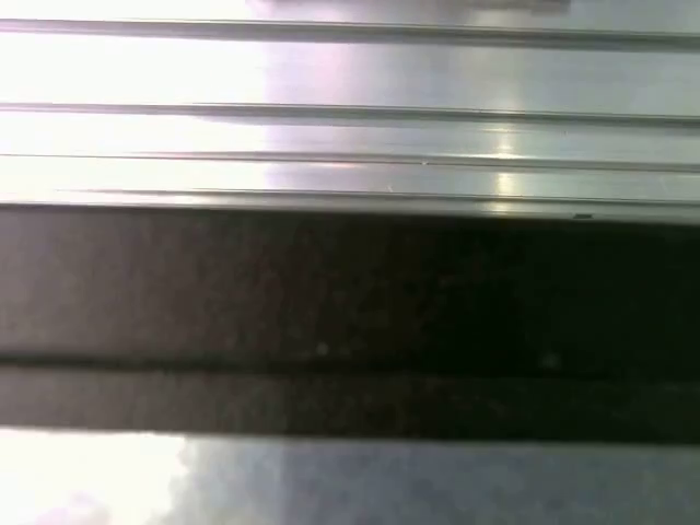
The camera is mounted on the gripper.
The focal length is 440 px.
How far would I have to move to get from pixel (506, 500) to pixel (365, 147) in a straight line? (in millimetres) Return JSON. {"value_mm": 173}
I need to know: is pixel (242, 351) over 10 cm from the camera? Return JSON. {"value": true}
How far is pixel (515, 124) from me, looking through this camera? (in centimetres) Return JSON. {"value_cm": 20.5}
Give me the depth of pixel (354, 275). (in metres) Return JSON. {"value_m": 0.190}
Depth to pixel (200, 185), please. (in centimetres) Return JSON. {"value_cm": 20.4}
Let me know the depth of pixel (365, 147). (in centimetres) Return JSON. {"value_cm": 20.5}
